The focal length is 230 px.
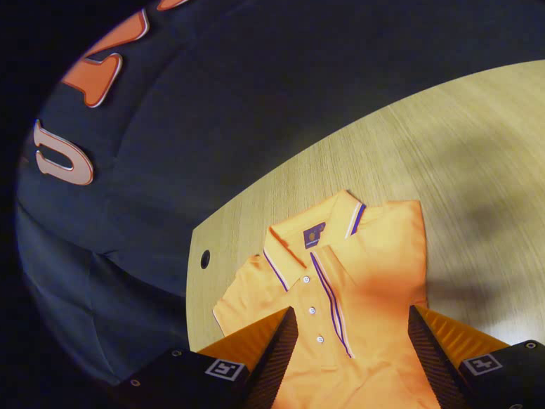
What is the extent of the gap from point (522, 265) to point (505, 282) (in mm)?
23

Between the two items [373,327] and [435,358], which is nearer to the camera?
[435,358]

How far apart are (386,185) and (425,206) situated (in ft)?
0.192

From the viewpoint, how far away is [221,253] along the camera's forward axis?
484mm

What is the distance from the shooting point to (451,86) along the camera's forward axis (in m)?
0.212

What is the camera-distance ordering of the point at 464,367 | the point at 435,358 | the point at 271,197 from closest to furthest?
the point at 464,367 < the point at 435,358 < the point at 271,197

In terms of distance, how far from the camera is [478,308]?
0.105m

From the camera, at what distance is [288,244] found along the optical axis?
1.057 ft

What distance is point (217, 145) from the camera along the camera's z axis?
14.75 inches

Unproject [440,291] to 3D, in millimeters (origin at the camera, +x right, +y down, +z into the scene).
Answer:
(139, 86, 140)

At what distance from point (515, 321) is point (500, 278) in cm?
4.9

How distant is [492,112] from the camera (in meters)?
0.151

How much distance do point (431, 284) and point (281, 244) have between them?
21.1 cm

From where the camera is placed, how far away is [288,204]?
36.4 centimetres

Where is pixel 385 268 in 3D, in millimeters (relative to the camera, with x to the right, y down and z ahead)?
(104, 69, 184)

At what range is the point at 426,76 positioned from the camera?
223 millimetres

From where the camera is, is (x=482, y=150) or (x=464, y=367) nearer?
(x=464, y=367)

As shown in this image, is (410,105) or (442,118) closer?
(442,118)

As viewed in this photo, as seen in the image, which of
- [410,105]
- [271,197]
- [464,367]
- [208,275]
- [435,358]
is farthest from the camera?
[208,275]

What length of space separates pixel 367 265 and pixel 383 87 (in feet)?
0.915

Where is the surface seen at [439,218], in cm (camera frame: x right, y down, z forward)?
(15.5, 1.3, 16.9)

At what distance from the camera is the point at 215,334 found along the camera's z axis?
14.88 inches

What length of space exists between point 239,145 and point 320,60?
0.206 metres
